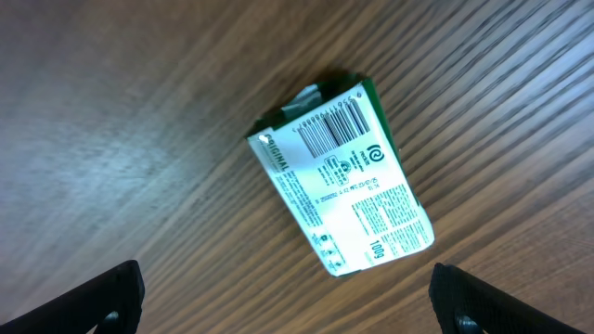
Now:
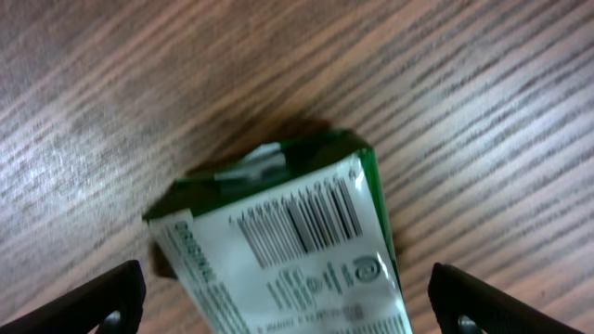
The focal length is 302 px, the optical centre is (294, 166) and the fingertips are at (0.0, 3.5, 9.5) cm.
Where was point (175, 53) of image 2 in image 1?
[248, 42]
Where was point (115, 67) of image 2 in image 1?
[214, 56]
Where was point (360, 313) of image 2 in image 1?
[377, 183]
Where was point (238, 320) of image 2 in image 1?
[304, 195]
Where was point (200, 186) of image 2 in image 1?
[273, 116]
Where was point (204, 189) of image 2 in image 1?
[276, 117]
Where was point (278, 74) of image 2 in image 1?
[311, 44]
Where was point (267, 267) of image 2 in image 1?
[317, 157]
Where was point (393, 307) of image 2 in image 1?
[398, 178]
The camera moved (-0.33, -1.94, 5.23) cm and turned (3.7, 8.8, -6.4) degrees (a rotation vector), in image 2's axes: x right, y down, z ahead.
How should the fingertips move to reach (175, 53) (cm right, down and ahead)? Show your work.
In image 1: (248, 42)
Lens distortion: small
Corrected for the turn = (248, 42) rotated by (-3.7, -8.8, 6.4) degrees = (214, 54)
Parallax in x = 214 - 175 = 39 px
Pixels from centre = 214 - 294 = -80 px
Depth = (focal length * move right - pixels from centre * move ahead) / parallax = (302 * (-0.33) - (-80) * 5.23) / 39 = (-99.66 - (-418.4)) / 39 = 318.74 / 39 = 8.2 cm
Right of the camera = (x - centre x) * depth / focal length = (175 - 294) * 8.2 / 302 = -3.2 cm
Down from the camera = (y - centre y) * depth / focal length = (53 - 166) * 8.2 / 302 = -3.1 cm
Offset = (right, down, depth) - fingertips = (-3.2, -3.1, 8.2) - (0.0, 3.5, 9.5) = (-3.2, -6.6, -1.3) cm
Would closing now pinch that exact spot? no
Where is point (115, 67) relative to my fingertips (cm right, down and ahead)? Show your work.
In image 1: (214, 56)
Lens distortion: small
Corrected for the turn = (214, 56) rotated by (-3.7, -8.8, 6.4) degrees = (177, 62)
Parallax in x = 177 - 115 = 62 px
Pixels from centre = 177 - 294 = -117 px
Depth = (focal length * move right - pixels from centre * move ahead) / parallax = (302 * (-0.33) - (-117) * 5.23) / 62 = (-99.66 - (-611.91)) / 62 = 512.25 / 62 = 8.3 cm
Right of the camera = (x - centre x) * depth / focal length = (115 - 294) * 8.3 / 302 = -4.9 cm
Down from the camera = (y - centre y) * depth / focal length = (67 - 166) * 8.3 / 302 = -2.7 cm
Offset = (right, down, depth) - fingertips = (-4.9, -2.7, 8.3) - (0.0, 3.5, 9.5) = (-4.9, -6.2, -1.2) cm
Would closing now pinch that exact spot? no
